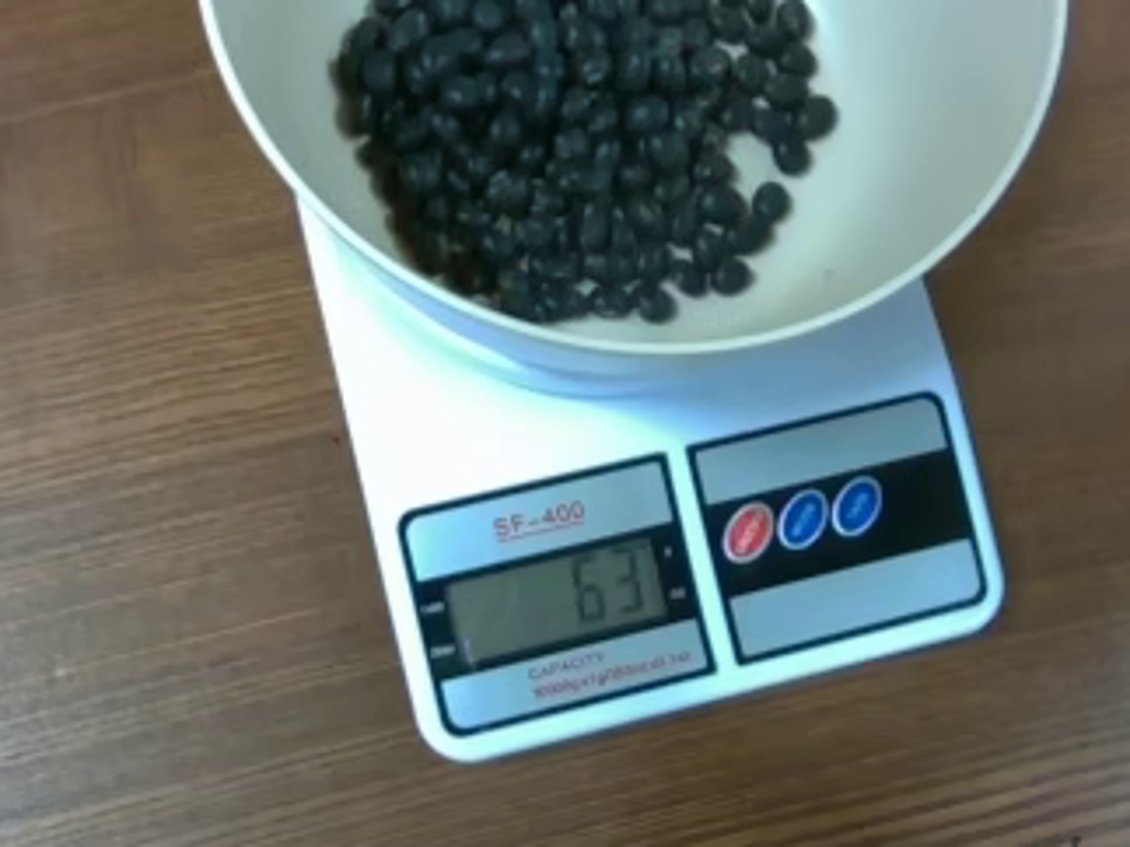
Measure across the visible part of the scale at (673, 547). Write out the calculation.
True size ≈ 15.0 cm
Opposite edges: (366, 494), (944, 358)
Size in pixels = √((944 - 366)² + (494 - 358)²) = 594 px
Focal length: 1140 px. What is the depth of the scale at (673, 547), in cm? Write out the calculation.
Depth = focal length × true size / size in pixels = 1140 × 15.0 / 594 = 28.8 cm
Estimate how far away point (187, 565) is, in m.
0.29
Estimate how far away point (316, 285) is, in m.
0.30
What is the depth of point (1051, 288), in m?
0.32
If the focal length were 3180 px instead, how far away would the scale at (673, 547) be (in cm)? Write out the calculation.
Depth = focal length × true size / size in pixels = 3180 × 15.0 / 594 = 80.3 cm
